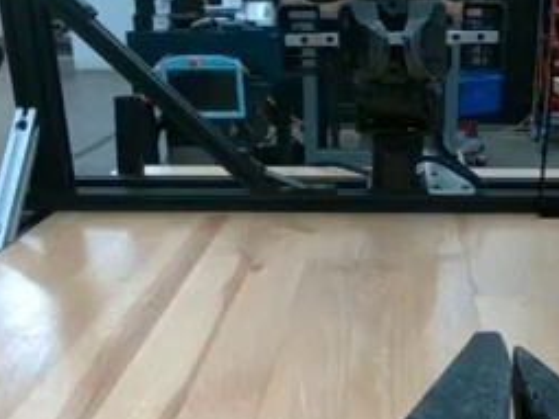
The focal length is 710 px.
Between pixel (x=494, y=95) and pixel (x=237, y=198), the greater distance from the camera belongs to pixel (x=494, y=95).
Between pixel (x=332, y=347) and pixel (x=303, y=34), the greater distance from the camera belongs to pixel (x=303, y=34).
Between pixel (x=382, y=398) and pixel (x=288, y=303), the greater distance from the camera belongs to pixel (x=288, y=303).
